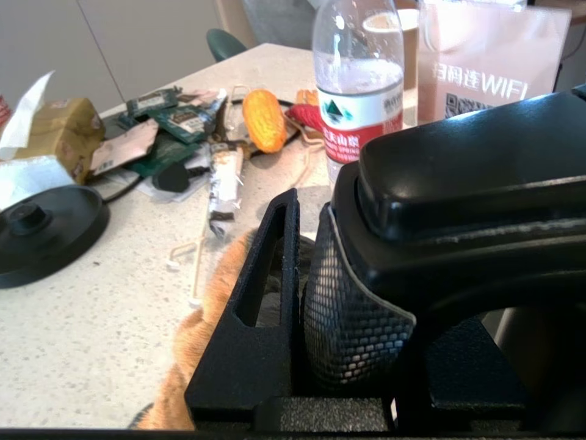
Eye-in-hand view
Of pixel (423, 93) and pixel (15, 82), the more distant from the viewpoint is pixel (15, 82).
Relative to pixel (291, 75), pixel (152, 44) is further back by 106.4 centimetres.
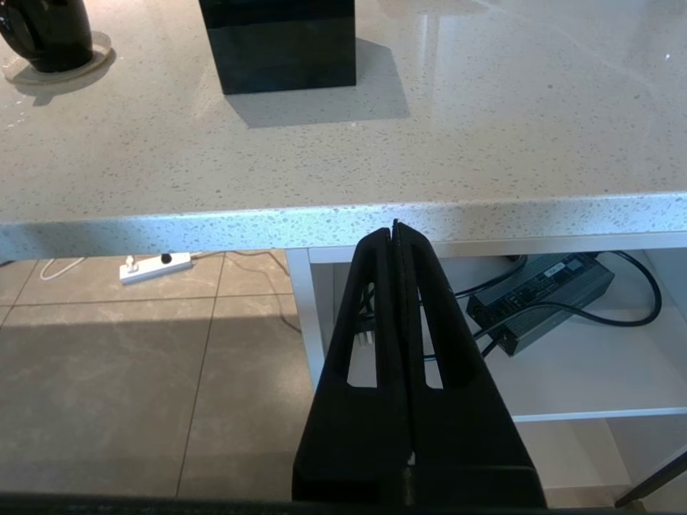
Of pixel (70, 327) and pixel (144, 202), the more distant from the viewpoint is pixel (70, 327).
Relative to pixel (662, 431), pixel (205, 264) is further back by 58.5 centimetres.
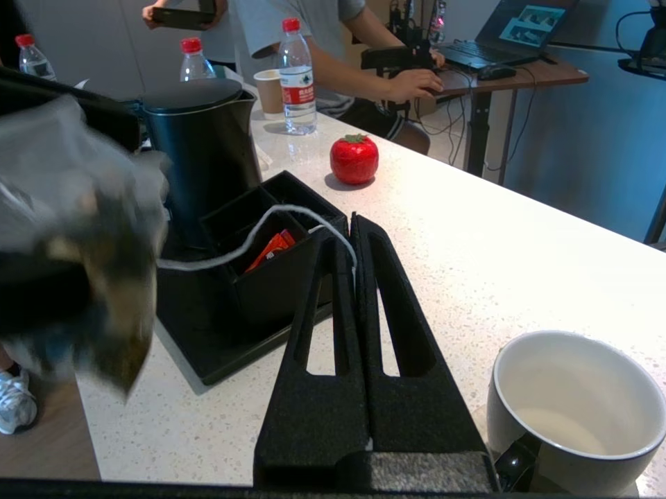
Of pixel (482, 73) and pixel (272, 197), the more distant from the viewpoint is pixel (482, 73).
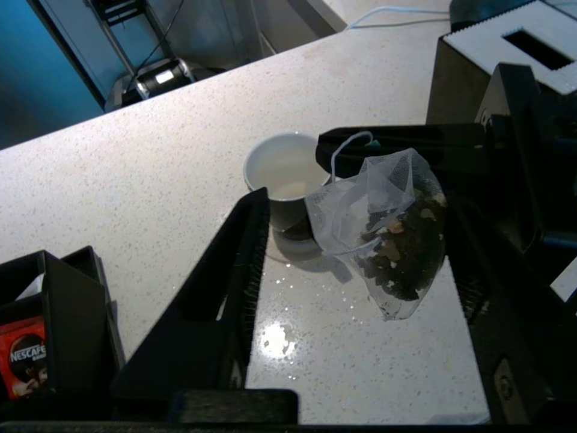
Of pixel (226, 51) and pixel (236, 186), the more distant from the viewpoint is pixel (226, 51).
